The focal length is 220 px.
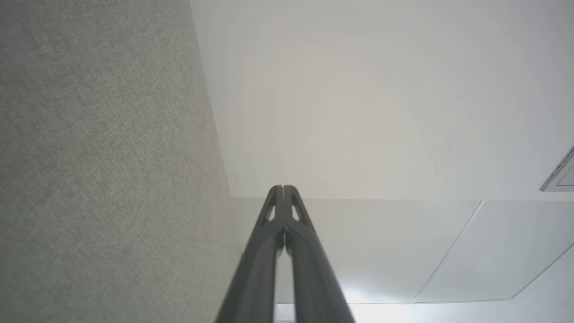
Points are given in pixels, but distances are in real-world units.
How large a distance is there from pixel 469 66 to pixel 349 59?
24.2 centimetres

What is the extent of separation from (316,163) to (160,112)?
1.384ft

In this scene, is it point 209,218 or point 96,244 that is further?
point 209,218

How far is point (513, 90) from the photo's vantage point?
1.447 ft

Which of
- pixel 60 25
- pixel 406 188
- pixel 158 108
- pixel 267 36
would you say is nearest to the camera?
pixel 60 25

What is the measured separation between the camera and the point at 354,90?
0.466 m

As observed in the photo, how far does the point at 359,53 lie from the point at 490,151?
42.2cm

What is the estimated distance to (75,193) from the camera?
0.132 m

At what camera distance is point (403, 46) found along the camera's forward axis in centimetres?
42.4

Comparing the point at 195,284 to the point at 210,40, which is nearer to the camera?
the point at 195,284

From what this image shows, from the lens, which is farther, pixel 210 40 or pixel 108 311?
pixel 210 40

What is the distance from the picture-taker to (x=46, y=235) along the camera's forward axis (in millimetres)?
116

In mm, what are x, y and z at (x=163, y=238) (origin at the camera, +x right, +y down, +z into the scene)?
(-124, 83, 222)

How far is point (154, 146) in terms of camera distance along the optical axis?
0.208 m

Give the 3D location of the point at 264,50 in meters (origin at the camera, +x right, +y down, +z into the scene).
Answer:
(-0.042, -0.215, 0.440)

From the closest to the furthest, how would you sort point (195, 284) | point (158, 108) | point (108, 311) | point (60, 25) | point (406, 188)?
point (60, 25)
point (108, 311)
point (158, 108)
point (195, 284)
point (406, 188)

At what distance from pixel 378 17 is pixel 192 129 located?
39.1 cm

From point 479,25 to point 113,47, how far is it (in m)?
0.569

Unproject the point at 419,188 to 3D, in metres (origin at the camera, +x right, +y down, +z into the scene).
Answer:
(0.366, 0.088, 0.597)

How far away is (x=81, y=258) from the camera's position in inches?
5.41

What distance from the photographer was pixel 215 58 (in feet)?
1.479

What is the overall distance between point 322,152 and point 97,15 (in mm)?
480

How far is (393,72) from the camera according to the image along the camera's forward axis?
447 mm
